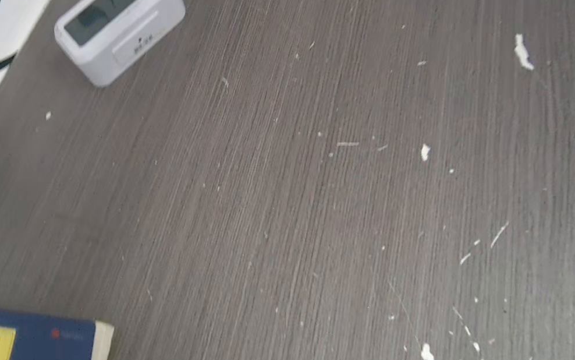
How far does the white clock near (120, 19) lie from the point of view of this shot? The camera is 0.38 metres from the white clock near (120, 19).
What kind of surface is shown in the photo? A dark wood-grain surface
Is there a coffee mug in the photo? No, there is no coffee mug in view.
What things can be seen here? A white digital device, part of a blue book-like object, and white scraps or marks
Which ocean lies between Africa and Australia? The Indian Ocean
